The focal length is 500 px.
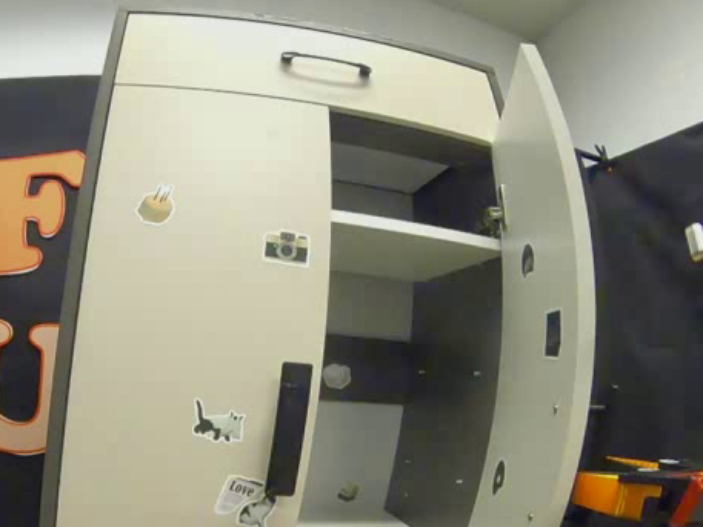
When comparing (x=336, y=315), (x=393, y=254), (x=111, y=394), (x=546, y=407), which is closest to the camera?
(x=111, y=394)

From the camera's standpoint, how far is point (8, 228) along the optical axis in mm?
818

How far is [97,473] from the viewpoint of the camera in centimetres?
38.8

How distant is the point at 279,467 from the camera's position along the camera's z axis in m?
0.426

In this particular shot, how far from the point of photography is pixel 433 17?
208.7 cm

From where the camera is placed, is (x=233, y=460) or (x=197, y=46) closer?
(x=233, y=460)

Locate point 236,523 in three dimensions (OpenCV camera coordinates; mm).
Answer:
(-97, 299, 429)

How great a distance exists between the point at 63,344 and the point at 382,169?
572 mm

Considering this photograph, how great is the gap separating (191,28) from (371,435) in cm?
76.5

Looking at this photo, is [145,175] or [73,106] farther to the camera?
[73,106]

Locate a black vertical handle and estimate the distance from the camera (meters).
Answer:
[291, 427], 0.439 meters

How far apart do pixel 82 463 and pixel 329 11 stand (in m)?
2.062

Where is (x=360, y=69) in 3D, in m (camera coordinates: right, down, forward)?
(0.035, -0.286, 0.615)

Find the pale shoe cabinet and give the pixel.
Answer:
(174,381)

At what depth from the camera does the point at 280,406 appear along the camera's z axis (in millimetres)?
440

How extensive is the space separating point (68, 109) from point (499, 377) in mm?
1032

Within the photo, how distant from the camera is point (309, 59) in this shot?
1.963ft

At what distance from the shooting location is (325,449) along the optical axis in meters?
0.784

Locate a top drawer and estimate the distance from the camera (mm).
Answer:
(305, 82), 584 mm

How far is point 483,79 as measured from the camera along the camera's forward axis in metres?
0.706
